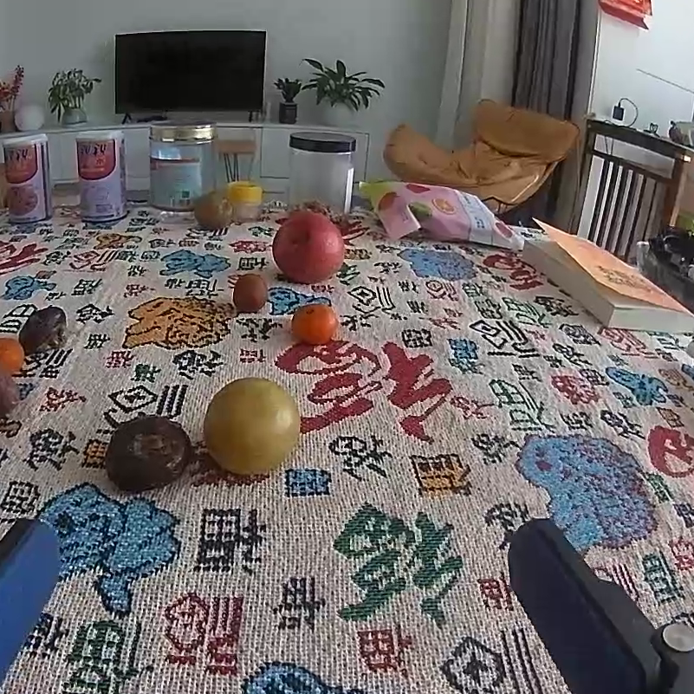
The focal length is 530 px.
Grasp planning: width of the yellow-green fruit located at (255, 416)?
49 mm
